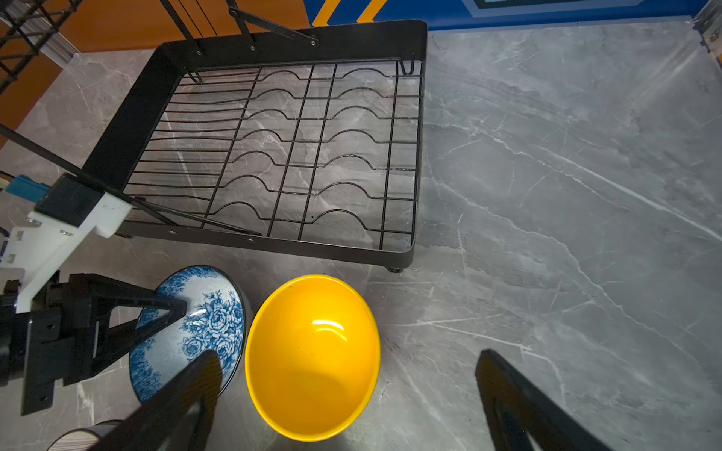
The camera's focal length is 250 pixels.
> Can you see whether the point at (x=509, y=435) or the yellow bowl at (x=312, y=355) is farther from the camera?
Probably the yellow bowl at (x=312, y=355).
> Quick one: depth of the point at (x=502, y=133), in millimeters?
Roughly 312mm from the viewpoint.
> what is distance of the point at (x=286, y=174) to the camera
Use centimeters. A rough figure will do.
34cm, roughly.
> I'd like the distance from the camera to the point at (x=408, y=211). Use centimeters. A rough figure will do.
About 29cm.
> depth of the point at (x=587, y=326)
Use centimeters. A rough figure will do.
23cm.
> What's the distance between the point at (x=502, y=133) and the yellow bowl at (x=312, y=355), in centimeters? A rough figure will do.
Just about 32cm.
